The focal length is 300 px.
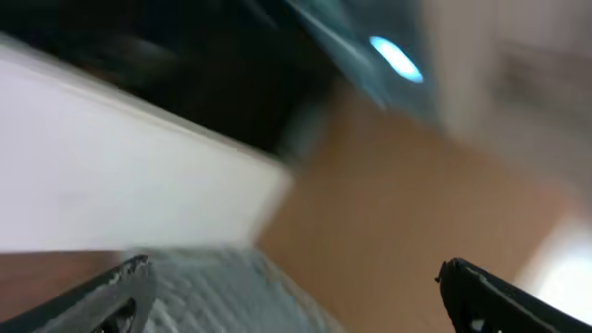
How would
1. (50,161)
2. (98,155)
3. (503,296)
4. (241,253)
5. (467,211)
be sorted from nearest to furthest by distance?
(503,296)
(50,161)
(98,155)
(467,211)
(241,253)

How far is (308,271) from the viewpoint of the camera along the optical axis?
3.363ft

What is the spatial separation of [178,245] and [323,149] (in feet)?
1.97

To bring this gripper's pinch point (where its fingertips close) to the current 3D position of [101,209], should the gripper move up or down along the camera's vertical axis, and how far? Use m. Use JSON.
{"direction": "down", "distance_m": 0.060}

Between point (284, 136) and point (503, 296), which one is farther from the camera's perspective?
point (284, 136)

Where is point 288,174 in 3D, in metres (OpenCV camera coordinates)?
(-0.038, 0.026, 1.117)

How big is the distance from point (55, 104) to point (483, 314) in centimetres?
65.4

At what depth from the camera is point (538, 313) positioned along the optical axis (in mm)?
60

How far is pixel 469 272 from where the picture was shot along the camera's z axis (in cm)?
8.2

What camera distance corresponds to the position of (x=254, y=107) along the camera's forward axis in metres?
0.91

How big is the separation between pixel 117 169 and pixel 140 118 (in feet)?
0.40

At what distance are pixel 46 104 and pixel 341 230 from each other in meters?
0.83

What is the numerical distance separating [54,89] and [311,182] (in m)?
0.80

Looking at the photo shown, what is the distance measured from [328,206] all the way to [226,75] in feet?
1.83

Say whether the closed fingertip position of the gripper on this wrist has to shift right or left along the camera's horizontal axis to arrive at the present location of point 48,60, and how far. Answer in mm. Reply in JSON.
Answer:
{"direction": "left", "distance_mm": 414}

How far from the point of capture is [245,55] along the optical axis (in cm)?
81.5

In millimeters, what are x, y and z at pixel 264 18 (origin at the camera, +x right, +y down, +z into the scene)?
(-93, -401, 809)

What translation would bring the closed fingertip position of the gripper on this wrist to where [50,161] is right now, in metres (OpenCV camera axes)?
(-0.455, -0.045, 0.450)

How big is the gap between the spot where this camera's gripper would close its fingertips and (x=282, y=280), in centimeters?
98.5

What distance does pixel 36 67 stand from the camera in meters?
0.48

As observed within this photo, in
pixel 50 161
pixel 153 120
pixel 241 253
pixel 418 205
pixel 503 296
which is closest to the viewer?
pixel 503 296

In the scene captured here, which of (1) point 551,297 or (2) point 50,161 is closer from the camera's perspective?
(2) point 50,161

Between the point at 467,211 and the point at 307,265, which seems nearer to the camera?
the point at 467,211

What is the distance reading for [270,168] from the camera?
1021 mm

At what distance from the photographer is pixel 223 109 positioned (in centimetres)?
82.7

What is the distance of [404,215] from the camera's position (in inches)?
36.92

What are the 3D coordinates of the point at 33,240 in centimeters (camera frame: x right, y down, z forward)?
(-53.1, 14.8, 59.6)
